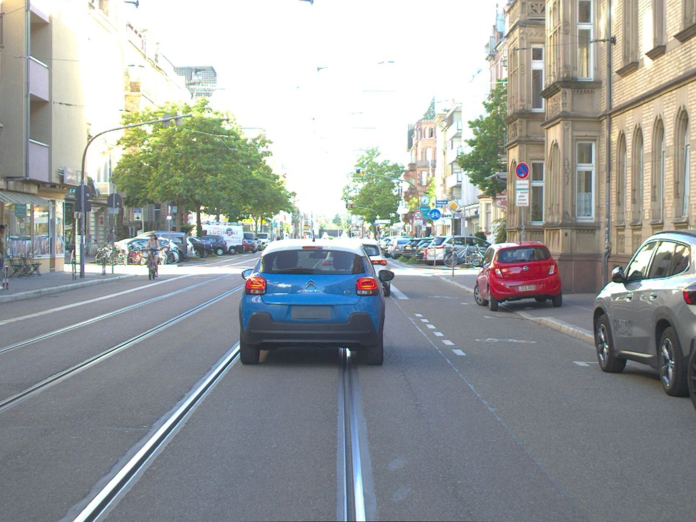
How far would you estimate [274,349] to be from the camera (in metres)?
17.3

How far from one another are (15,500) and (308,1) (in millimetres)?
18669

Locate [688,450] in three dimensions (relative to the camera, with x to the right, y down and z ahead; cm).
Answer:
(249, 138, 1088)

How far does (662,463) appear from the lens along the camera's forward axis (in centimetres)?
1015

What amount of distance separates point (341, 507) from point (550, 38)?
40798 mm

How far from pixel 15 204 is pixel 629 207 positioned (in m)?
21.4

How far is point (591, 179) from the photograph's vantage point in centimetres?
3877

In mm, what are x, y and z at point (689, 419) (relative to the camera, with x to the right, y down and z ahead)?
(2933, 1358, 12787)

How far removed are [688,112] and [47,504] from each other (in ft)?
78.7

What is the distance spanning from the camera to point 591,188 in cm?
3875

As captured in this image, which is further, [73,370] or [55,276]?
[55,276]

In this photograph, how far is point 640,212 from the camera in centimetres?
3599

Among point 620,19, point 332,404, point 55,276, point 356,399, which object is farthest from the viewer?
point 55,276

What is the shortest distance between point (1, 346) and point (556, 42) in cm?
3119

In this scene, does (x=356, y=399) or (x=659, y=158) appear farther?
(x=659, y=158)

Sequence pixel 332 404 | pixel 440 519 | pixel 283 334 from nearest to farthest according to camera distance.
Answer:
pixel 440 519 < pixel 332 404 < pixel 283 334

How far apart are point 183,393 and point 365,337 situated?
291cm

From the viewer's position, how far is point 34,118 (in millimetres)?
48632

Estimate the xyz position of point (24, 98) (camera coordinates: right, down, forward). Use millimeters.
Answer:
(-10532, -5277, 48609)

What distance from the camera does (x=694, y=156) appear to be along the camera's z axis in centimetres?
3027

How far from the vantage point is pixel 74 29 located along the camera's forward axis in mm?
54870

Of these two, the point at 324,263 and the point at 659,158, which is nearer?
the point at 324,263

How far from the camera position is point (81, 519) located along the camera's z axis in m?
8.05
